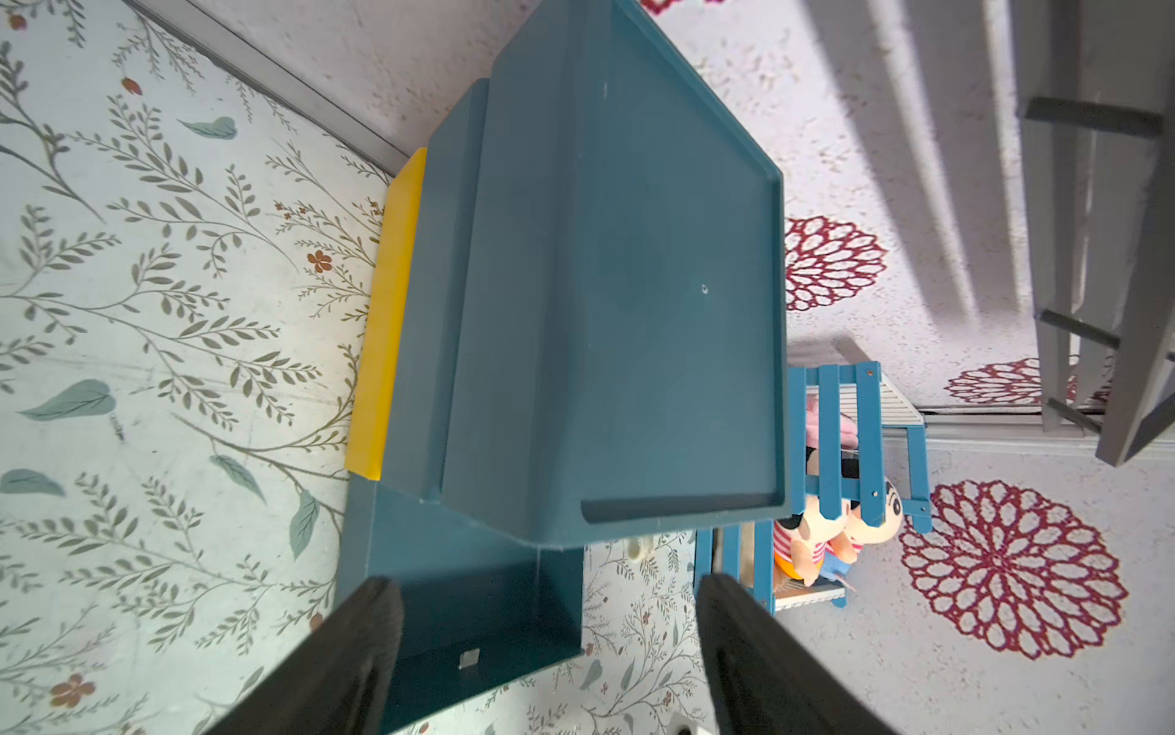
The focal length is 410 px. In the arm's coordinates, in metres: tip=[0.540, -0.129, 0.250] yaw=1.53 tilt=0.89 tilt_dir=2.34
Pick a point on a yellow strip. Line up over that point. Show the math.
Yellow strip: at (365, 448)
Spot straight below the gripper: (325, 482)
Gap right in the image ~ 0.010 m
Gap up in the image ~ 0.023 m
Image right, in the arm's axes = (cos(yaw), sin(yaw)) = (cos(1.53), sin(1.53)) = (0.041, 0.999)
Image up, in the arm's axes = (-sin(yaw), cos(yaw)) = (-0.999, 0.041)
Move = gap right * image right + gap up * image up = 0.010 * (0.041, 0.999) + 0.023 * (-0.999, 0.041) = (-0.023, 0.011) m
Goal = tip + move = (0.540, -0.129) + (-0.023, 0.011) = (0.517, -0.118) m
Length of the move = sqrt((-0.023)**2 + 0.011**2) = 0.025 m
Lined up before the move (within 0.02 m)? 0.025 >= 0.02, so no
